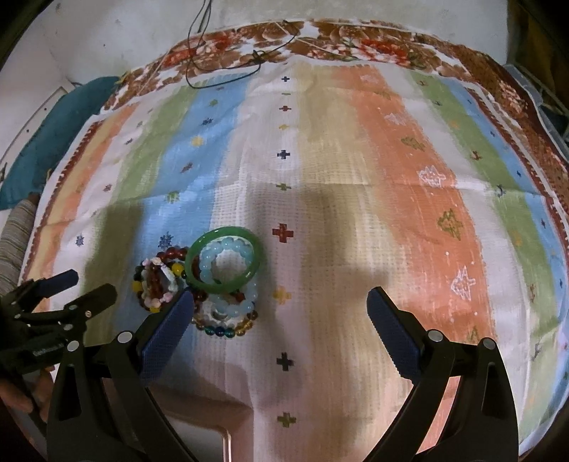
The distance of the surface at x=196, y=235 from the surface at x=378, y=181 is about 21 cm.
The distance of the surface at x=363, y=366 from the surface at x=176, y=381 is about 17 cm.
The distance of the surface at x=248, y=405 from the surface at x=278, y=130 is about 33 cm.
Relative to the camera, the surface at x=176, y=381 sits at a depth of 15 cm.
